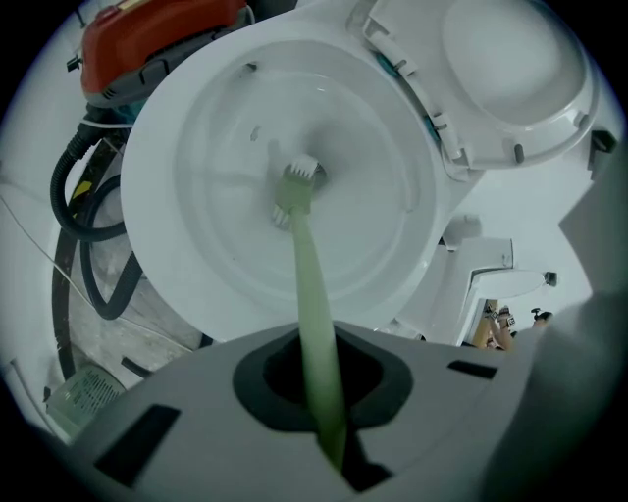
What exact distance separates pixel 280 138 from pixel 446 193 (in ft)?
1.05

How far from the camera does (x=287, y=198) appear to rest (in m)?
0.18

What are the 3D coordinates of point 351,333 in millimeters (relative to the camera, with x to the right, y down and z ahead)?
(22, 50, 82)

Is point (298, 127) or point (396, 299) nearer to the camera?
point (396, 299)

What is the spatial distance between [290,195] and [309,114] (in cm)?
17.7

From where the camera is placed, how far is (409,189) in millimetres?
255

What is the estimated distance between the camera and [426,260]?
0.640 feet

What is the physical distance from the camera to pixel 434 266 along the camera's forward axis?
805 mm

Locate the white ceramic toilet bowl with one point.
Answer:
(186, 265)

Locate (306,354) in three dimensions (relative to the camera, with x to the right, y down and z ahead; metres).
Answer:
(-0.005, 0.061, 0.077)

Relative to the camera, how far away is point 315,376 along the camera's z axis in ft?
0.22

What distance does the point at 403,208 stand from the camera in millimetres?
264

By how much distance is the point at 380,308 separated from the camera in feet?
0.53

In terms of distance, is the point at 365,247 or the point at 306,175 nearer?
the point at 306,175

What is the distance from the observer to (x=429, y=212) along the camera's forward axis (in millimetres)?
215

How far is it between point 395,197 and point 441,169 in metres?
0.11

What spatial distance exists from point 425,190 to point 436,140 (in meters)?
0.11

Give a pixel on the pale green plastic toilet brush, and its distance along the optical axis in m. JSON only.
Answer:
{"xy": [312, 294], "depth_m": 0.101}

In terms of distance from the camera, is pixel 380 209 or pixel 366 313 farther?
pixel 380 209
